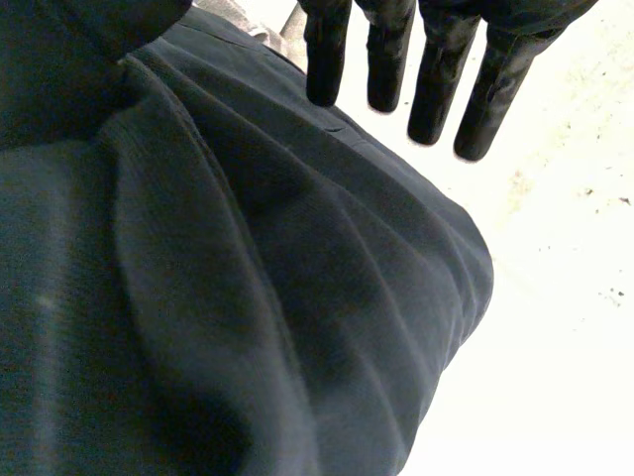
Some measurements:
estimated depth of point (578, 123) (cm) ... 52.3
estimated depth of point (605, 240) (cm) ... 49.9
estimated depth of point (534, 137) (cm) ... 55.5
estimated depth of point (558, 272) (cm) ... 53.0
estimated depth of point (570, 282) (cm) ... 52.0
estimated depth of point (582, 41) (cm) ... 52.4
